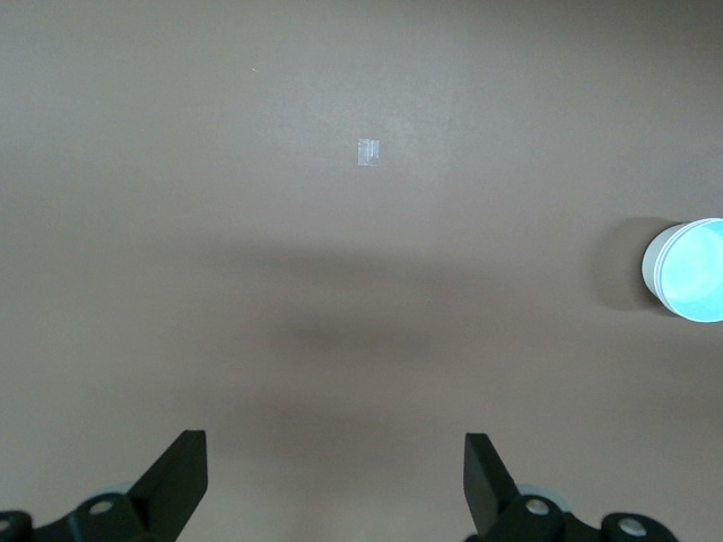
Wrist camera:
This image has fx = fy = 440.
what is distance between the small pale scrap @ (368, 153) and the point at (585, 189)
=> around 262 mm
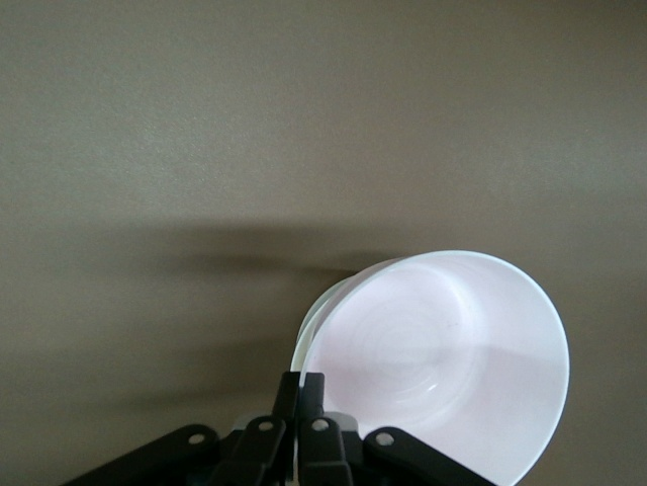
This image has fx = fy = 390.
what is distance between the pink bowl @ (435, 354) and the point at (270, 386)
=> around 103 mm
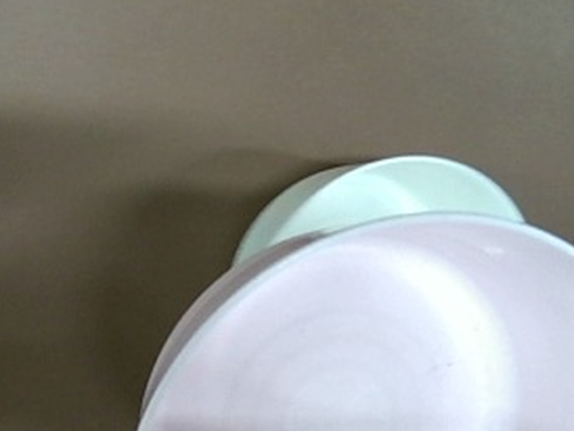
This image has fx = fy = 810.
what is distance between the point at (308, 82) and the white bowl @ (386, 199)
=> around 52 mm
